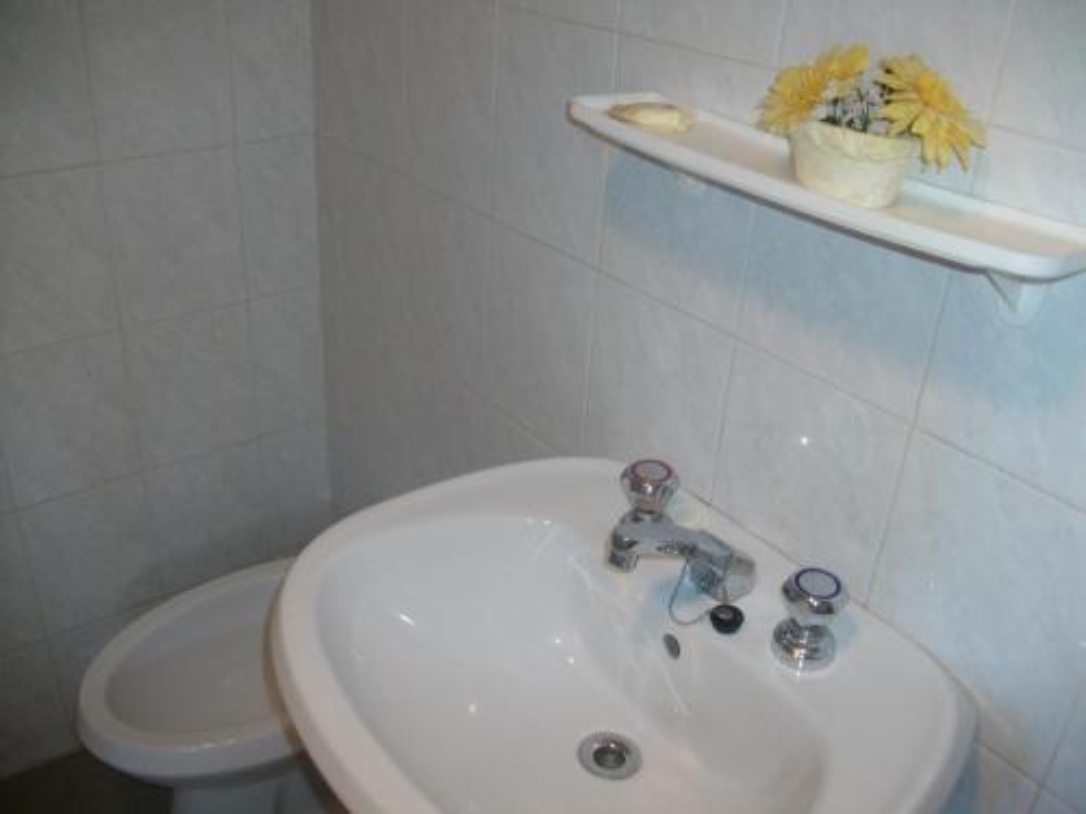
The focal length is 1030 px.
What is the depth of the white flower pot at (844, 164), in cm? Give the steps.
Endpoints: (788, 142), (912, 167)
Actual size ≈ 10.1 cm
Apparent size = √((912 − 788)² + (167 − 142)²) = 126 px
Depth = focal length × actual size ÷ apparent size = 1030 × 10.1 ÷ 126 = 82.6 cm
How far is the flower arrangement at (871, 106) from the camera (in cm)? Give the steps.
Endpoints: (767, 88), (985, 135)
Actual size ≈ 17.9 cm
Apparent size = √((985 − 767)² + (135 − 88)²) = 223 px
Depth = focal length × actual size ÷ apparent size = 1030 × 17.9 ÷ 223 = 82.7 cm
